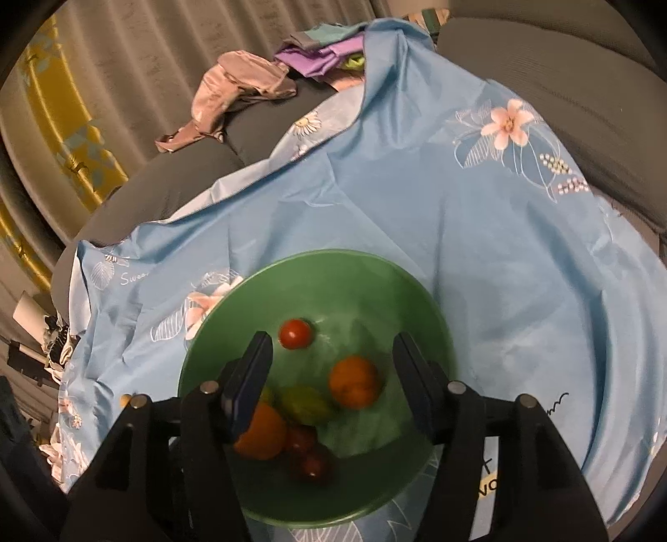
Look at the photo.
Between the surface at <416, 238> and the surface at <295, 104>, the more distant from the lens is the surface at <295, 104>.
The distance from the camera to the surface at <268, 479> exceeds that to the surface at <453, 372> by 3.1 cm.
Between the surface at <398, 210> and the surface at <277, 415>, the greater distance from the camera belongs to the surface at <398, 210>.
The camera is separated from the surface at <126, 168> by 70.5 cm.
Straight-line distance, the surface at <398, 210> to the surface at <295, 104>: 36.2 cm.
